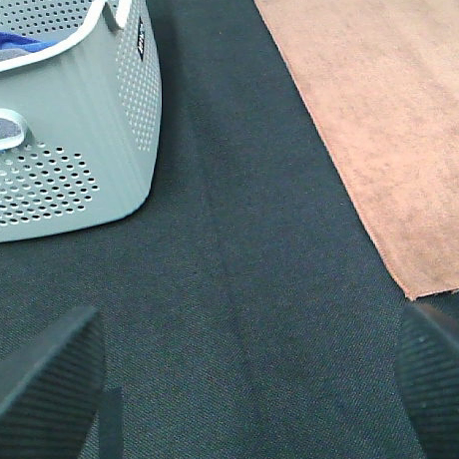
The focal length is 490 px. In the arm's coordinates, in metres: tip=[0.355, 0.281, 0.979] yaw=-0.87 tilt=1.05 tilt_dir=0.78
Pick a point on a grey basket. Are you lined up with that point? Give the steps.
Grey basket: pixel (43, 208)
Going straight down, the gripper lands: below the picture
Error right in the picture ≈ -0.202 m
Error up in the picture ≈ 0.223 m
Picture right, in the arm's axes = (cos(yaw), sin(yaw)) = (cos(-0.87), sin(-0.87)) = (0.645, -0.764)
Picture up, in the arm's axes = (-sin(yaw), cos(yaw)) = (0.764, 0.645)
Move = error right × picture right + error up × picture up = -0.202 × (0.645, -0.764) + 0.223 × (0.764, 0.645) = (0.040, 0.298) m
New position = tip + move = (0.355, 0.281) + (0.040, 0.298) = (0.395, 0.579) m
Distance to move = √(0.040² + 0.298²) = 0.301 m
Lined up (within 0.02 m)? 0.301 ≥ 0.02, so no
